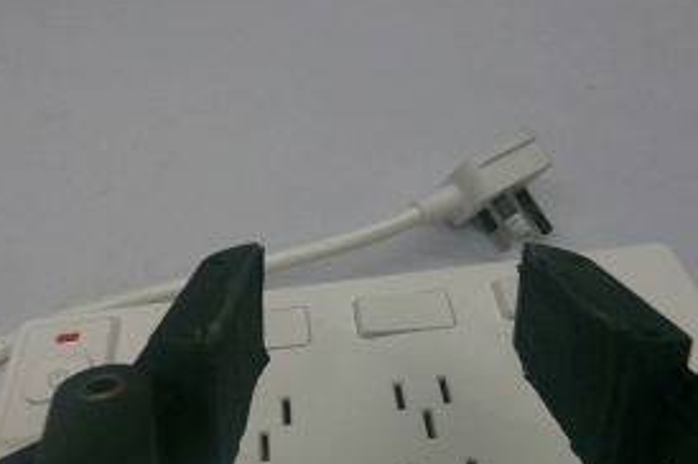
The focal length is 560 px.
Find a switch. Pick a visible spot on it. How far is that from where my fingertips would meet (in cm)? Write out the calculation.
Where the fingertips would meet: pixel (384, 284), depth ≈ 11.2 cm
Switch: pixel (403, 312), depth ≈ 17.0 cm
Ahead = object depth − fingertip depth = 17.0 − 11.2 = 5.8 cm
Right of the fingertips ≈ 1.1 cm
Down from the fingertips ≈ 1.2 cm
Total distance = √(ahead² + right² + down²) = √(5.8² + 1.1² + 1.2²) = 6.0 cm
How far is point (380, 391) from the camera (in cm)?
15.5
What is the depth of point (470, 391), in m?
0.154
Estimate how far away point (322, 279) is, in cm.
21.2
